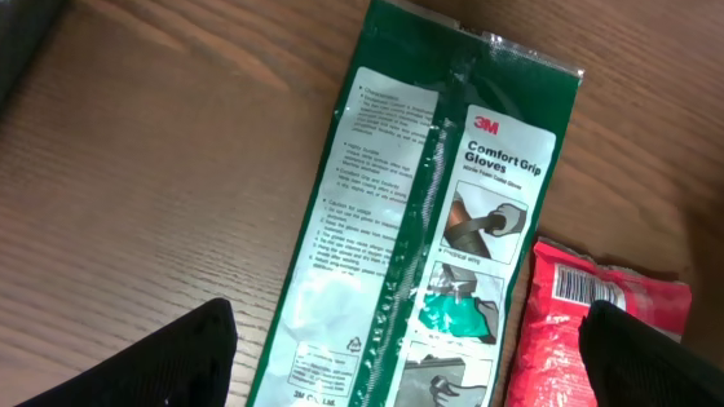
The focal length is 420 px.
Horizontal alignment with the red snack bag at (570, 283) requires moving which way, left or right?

right

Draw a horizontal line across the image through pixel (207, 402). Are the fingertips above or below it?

above

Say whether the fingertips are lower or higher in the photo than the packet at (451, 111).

lower

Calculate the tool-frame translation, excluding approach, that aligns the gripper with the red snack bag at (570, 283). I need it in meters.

right by 0.097 meters and down by 0.092 meters

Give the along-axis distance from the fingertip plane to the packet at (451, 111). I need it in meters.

0.170 meters

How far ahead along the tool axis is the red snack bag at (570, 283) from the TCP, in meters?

0.121 meters

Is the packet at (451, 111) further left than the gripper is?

no

